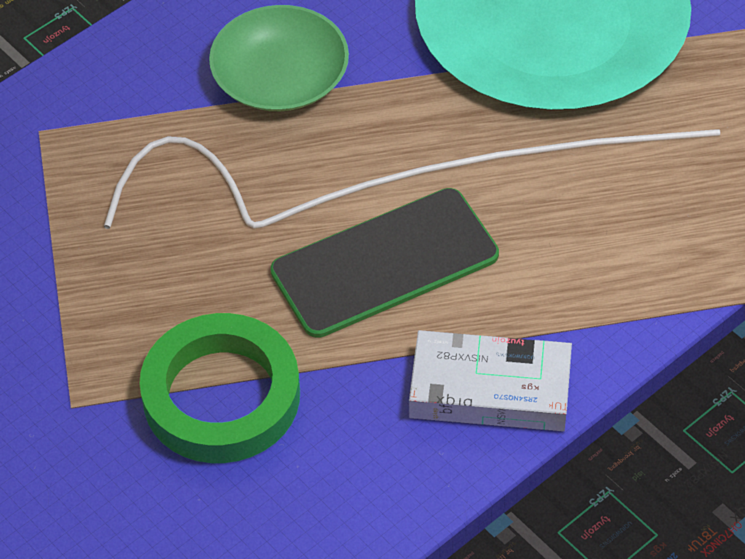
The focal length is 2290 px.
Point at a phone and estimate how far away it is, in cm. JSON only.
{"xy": [383, 262], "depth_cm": 170.5}
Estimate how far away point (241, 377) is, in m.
1.656
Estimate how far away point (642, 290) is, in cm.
169.6
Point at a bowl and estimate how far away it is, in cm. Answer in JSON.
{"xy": [279, 57], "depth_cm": 183.3}
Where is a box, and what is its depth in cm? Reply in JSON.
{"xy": [490, 381], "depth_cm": 162.2}
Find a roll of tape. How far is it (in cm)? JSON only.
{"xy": [228, 434], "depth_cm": 160.0}
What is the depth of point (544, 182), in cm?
175.8
